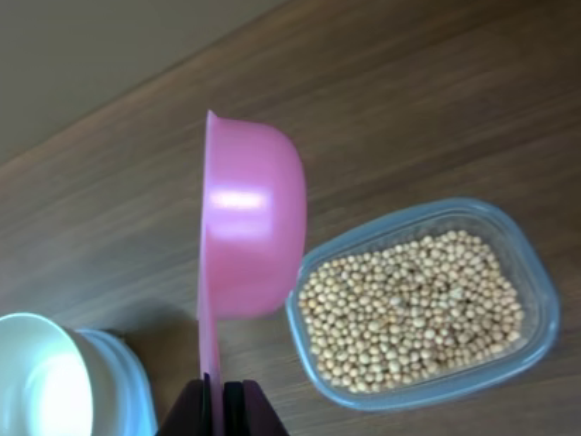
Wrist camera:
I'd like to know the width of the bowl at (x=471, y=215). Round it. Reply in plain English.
Maybe 6 inches.

